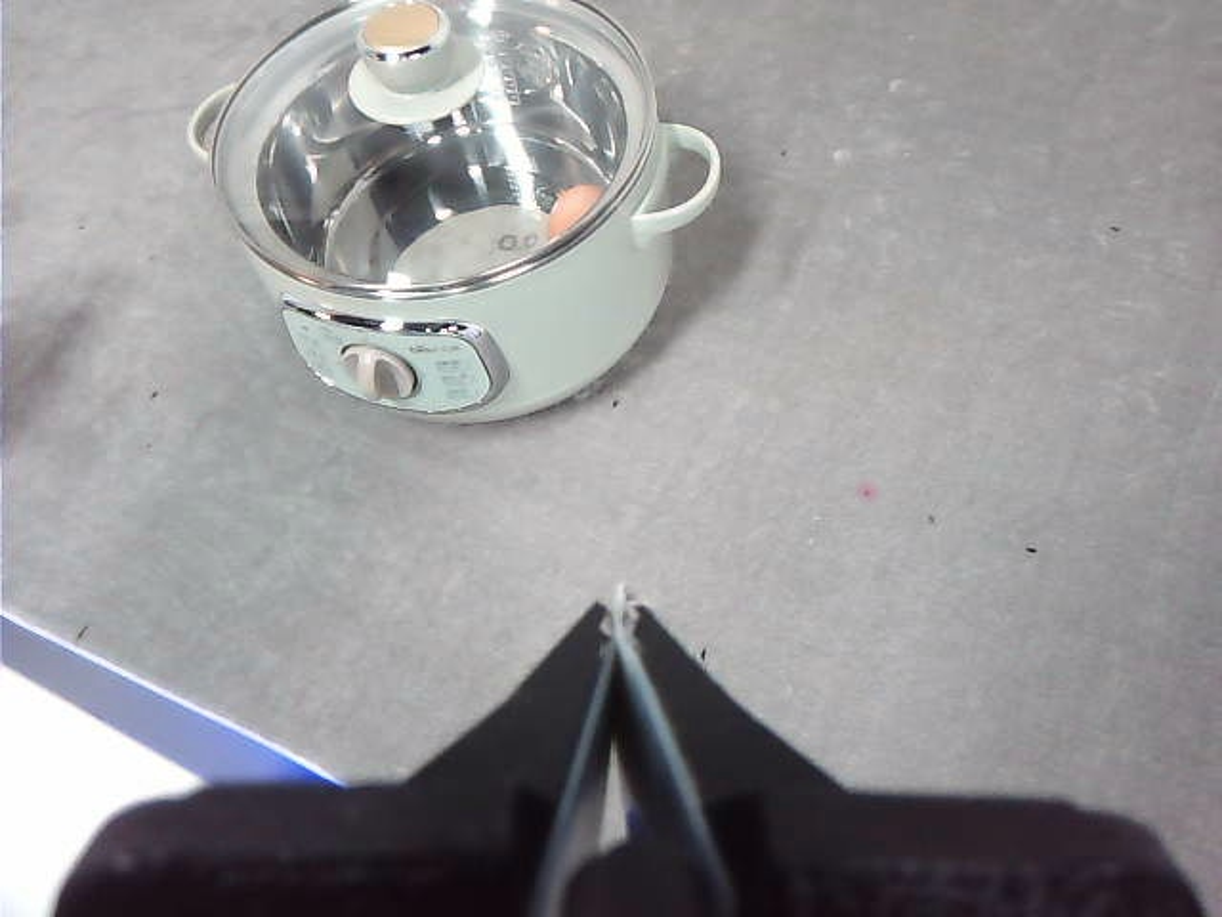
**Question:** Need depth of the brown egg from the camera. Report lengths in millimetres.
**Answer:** 504

